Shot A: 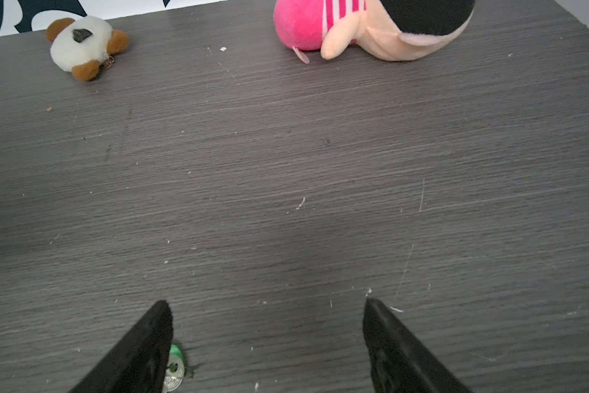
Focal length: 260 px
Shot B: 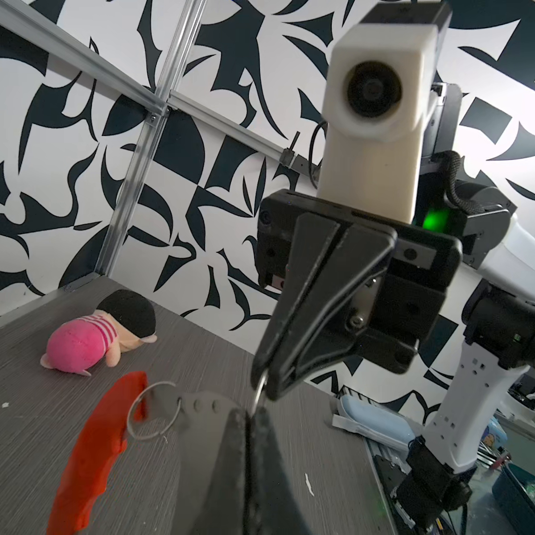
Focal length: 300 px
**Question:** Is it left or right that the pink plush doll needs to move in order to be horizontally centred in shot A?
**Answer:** left

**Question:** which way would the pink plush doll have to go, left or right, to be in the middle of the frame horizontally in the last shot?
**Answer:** right

